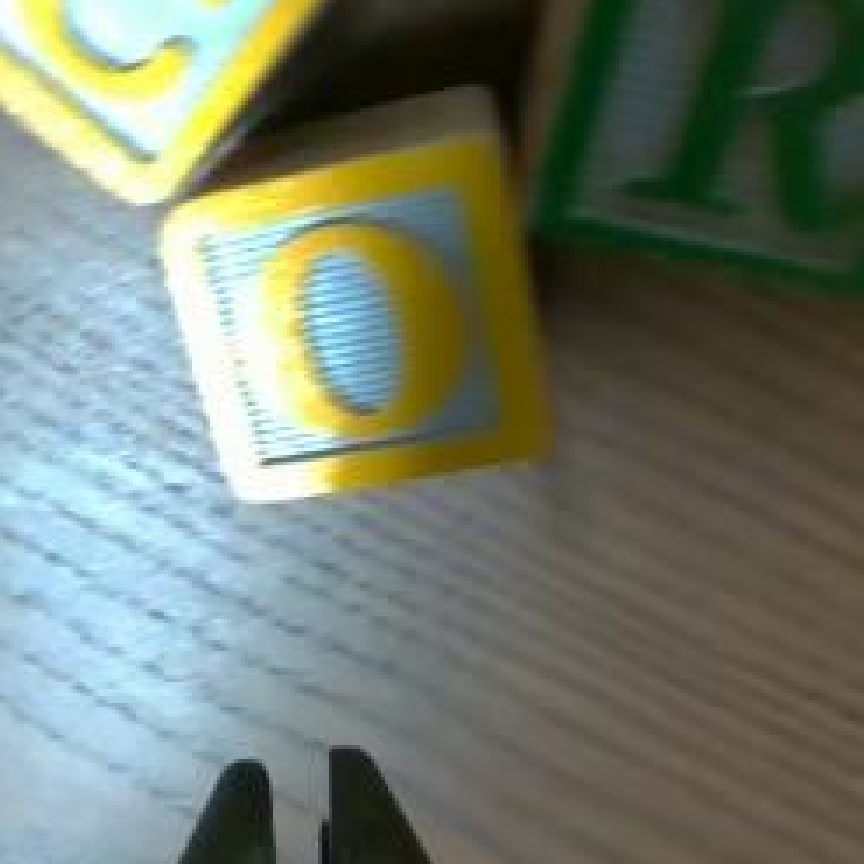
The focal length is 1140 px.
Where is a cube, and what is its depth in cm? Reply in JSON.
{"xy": [778, 22], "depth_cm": 8.5}
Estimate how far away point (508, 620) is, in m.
0.144
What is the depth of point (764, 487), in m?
0.131
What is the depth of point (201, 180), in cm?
10.1
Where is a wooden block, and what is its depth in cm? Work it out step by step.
Location: (351, 288)
Opposite edges: (188, 338), (526, 266)
Apparent size = sqrt((526 - 188)^2 + (338 - 266)^2) = 346 px
Physical size: about 3.1 cm
Depth = focal length * physical size / apparent size = 1140 * 3.1 / 346 = 10.2 cm
